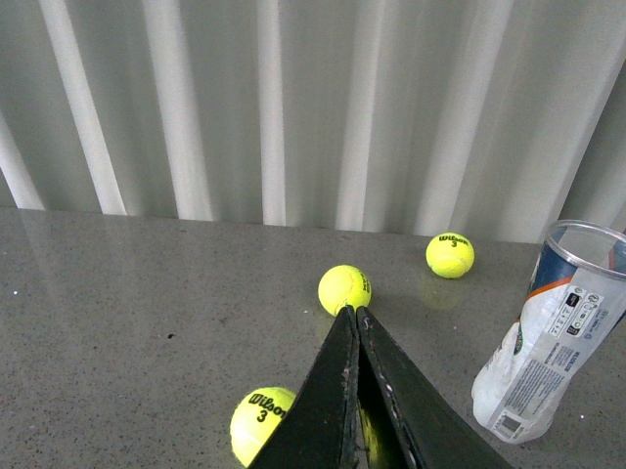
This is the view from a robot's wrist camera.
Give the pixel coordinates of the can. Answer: (548, 327)
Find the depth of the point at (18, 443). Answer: About 34.3cm.
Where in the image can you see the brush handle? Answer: Not in the image.
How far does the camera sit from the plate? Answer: No plate in this image.
